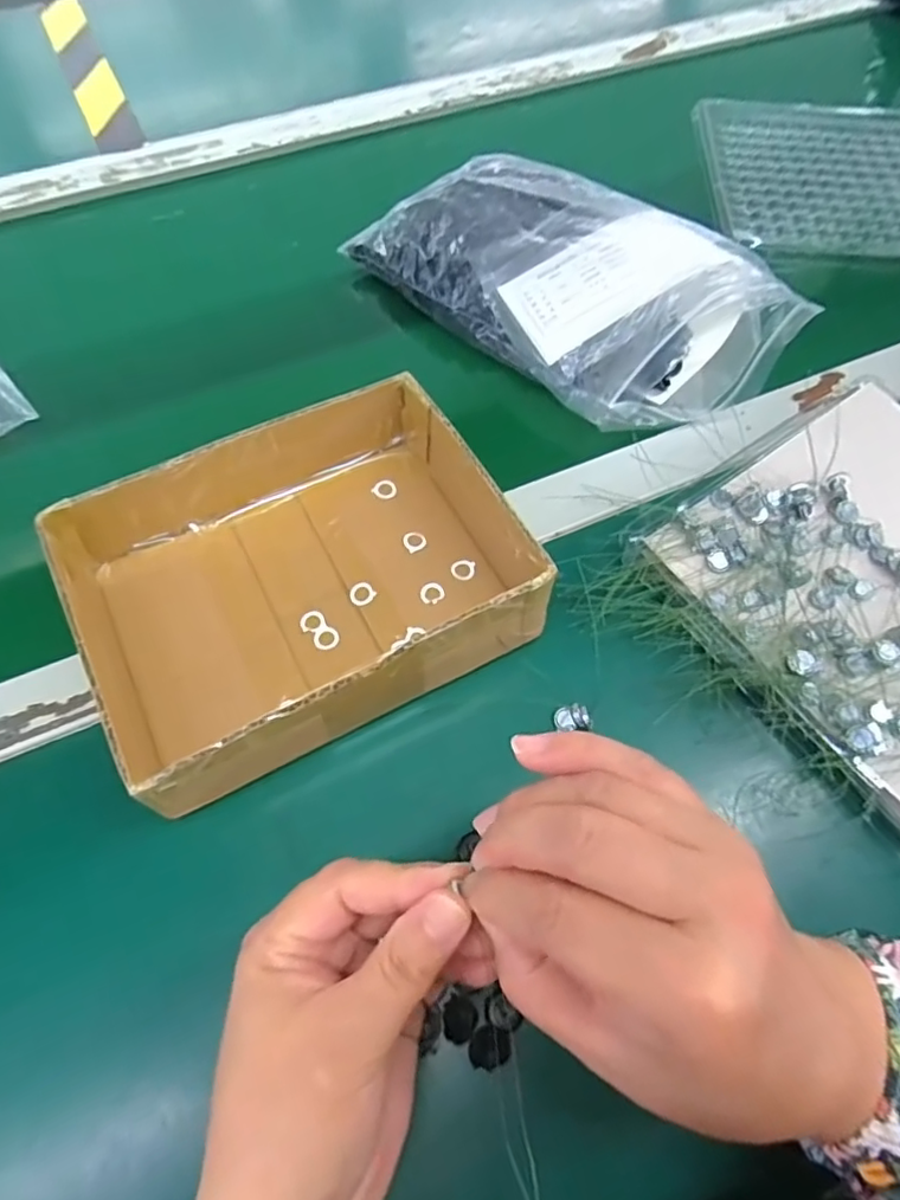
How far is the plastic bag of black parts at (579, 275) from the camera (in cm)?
45.8
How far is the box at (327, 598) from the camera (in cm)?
34.3
